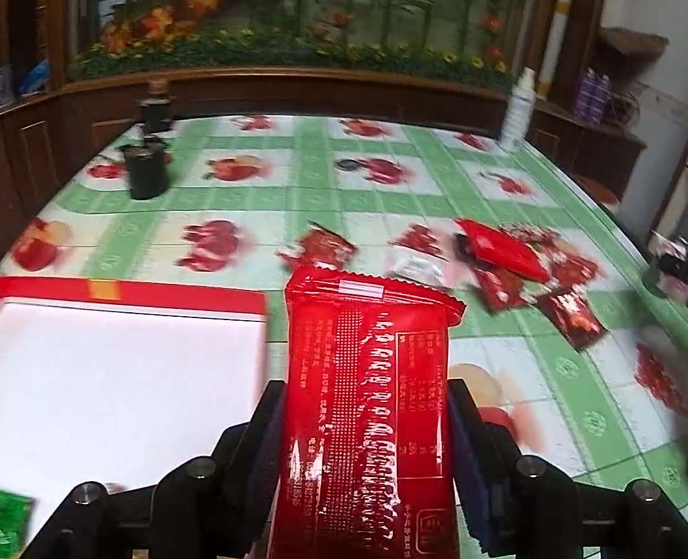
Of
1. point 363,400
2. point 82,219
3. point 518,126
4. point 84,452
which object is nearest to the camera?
point 363,400

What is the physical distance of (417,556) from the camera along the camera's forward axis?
8.4 cm

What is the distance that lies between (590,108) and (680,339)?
1356 millimetres

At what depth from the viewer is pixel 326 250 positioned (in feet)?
1.183

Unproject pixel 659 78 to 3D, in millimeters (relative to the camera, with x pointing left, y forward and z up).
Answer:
(-1353, 1188, 888)

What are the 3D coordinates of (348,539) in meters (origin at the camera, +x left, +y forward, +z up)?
(0.000, 0.087, -0.066)

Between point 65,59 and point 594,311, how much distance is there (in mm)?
1651

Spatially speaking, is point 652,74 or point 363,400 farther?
point 652,74

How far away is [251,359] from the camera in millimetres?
274

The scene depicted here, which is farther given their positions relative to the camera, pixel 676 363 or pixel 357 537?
pixel 676 363

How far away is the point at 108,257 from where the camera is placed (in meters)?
0.347

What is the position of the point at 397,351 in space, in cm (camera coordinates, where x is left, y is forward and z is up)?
(-1.6, 11.6, -2.1)

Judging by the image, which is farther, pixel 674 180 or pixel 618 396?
pixel 674 180

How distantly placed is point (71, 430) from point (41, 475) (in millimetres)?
38

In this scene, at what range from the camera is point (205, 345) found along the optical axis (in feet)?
0.900

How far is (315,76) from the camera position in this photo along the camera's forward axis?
1.213 meters

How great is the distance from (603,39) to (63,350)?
6.253ft

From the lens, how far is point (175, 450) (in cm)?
20.7

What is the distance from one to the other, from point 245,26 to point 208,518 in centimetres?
146.4

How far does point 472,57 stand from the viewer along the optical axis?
1310 mm

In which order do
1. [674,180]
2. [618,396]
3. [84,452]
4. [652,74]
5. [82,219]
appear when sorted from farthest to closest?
[652,74], [674,180], [82,219], [618,396], [84,452]

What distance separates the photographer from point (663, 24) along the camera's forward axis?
1076 millimetres
